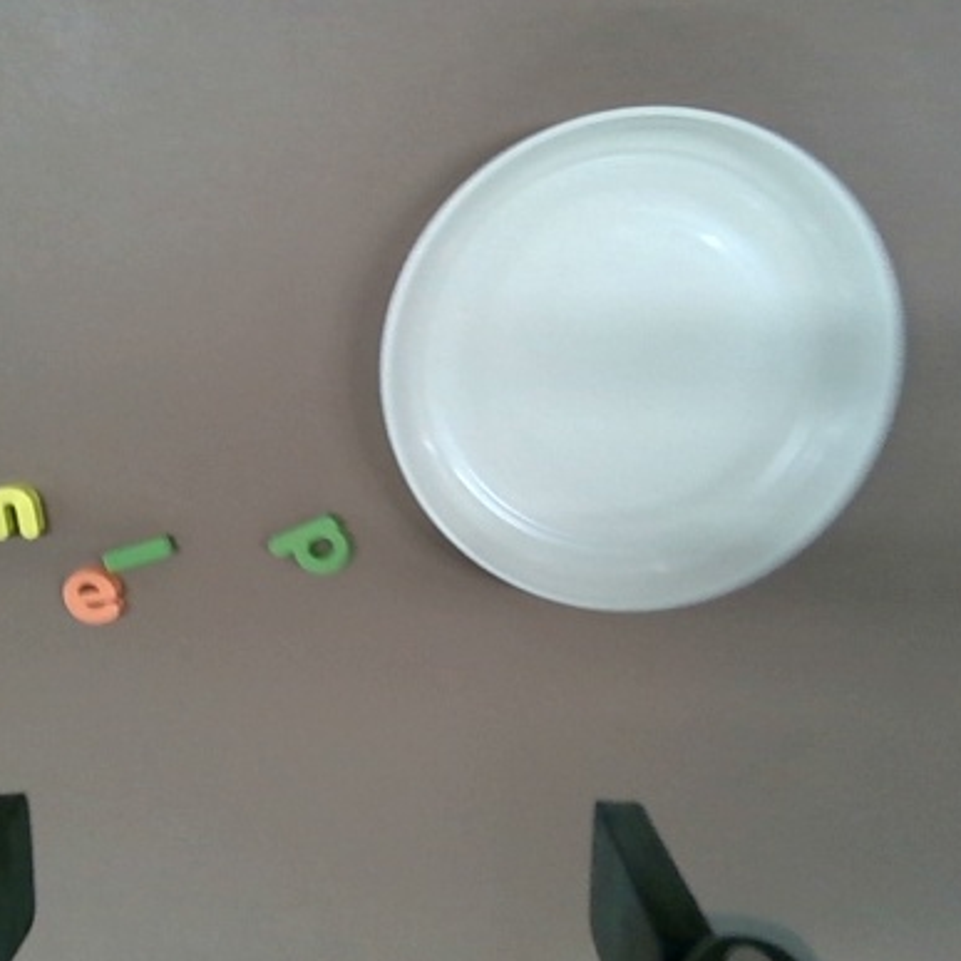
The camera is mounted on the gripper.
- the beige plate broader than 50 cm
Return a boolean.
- False
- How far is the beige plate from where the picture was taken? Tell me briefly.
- Its depth is about 39.2 cm.
